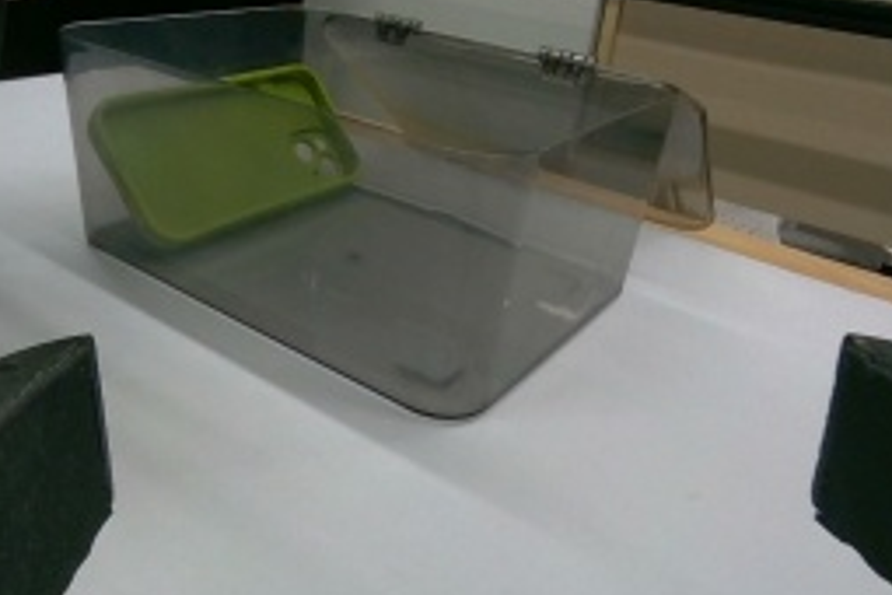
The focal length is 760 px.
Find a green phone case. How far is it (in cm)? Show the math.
Location: (222, 152)
Edges: (202, 86), (249, 221)
Apparent size = sqrt((249 - 202)^2 + (221 - 86)^2) = 143 px
Physical size ≈ 5.2 cm
Depth = focal length * physical size / apparent size = 760 * 5.2 / 143 = 27.6 cm
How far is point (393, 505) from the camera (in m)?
0.234
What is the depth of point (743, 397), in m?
0.304
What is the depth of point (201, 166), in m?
0.293
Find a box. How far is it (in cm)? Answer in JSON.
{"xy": [383, 183], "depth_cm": 24.3}
